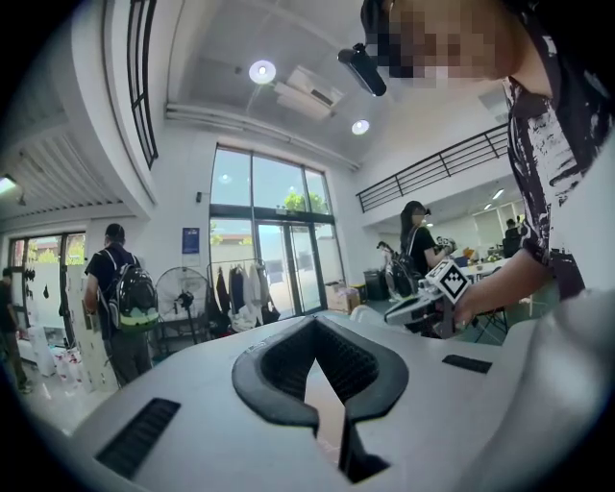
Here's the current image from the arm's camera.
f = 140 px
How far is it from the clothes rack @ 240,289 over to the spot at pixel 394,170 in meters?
5.45
